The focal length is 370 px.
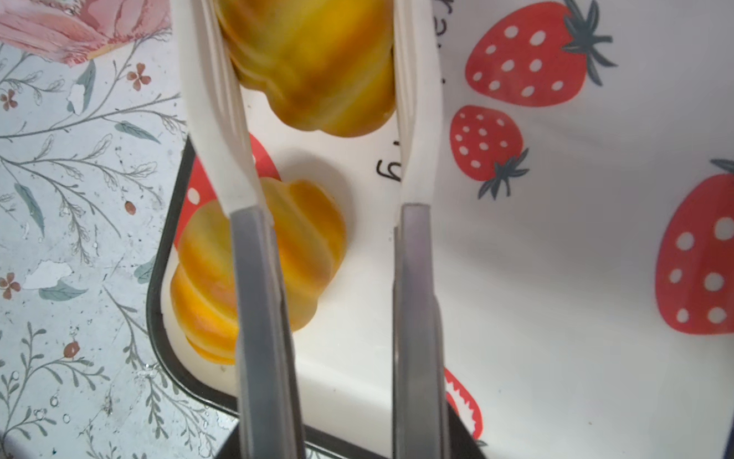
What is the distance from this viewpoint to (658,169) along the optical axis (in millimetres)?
171

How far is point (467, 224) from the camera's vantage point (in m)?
0.181

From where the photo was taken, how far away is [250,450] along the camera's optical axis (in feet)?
0.216

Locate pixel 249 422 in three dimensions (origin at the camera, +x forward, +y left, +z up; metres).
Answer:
(0.066, 0.021, -0.032)

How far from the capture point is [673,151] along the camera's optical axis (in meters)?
0.171

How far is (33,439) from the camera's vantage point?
215 mm

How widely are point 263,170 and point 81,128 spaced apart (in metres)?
0.115

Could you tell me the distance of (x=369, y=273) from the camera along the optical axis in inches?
7.35

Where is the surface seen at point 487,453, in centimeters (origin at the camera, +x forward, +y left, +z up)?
(18.4, -5.6, -9.8)

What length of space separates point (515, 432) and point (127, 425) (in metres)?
0.206

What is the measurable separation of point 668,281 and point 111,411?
0.951ft

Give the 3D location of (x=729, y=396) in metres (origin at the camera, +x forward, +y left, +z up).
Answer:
(0.164, -0.149, -0.064)

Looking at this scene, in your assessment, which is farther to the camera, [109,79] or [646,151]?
[109,79]

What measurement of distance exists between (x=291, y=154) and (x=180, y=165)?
65 mm

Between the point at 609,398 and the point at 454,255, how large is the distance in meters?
0.090

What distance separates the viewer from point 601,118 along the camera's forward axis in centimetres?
17.3

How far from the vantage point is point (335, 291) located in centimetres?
18.9

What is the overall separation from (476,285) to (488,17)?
0.120m

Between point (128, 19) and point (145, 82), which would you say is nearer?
point (128, 19)

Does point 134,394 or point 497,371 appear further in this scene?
point 134,394

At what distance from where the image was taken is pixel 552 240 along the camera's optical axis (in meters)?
0.177
